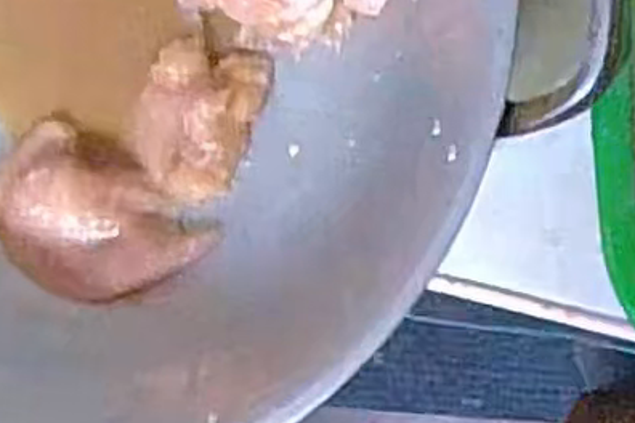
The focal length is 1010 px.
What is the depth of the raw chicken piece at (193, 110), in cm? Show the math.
Edge pixels: (239, 48), (178, 206)
True span ≈ 9.0 cm
Span in pixels = √((239 - 178)² + (206 - 48)²) = 169 px
Depth = focal length × true span / span in pixels = 1010 × 9.0 / 169 = 53.8 cm
